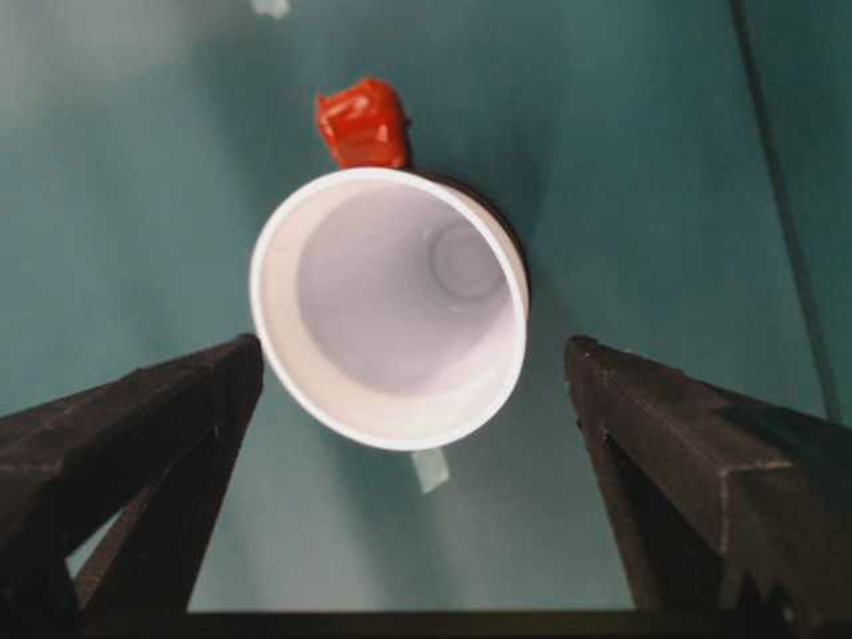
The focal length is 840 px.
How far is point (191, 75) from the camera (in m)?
0.302
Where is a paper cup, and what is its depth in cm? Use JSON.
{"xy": [389, 302], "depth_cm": 28.5}
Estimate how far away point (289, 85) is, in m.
0.301
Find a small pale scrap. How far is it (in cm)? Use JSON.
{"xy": [430, 470], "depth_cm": 33.4}
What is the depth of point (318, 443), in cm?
33.4
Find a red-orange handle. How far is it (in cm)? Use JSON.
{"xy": [362, 123], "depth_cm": 23.8}
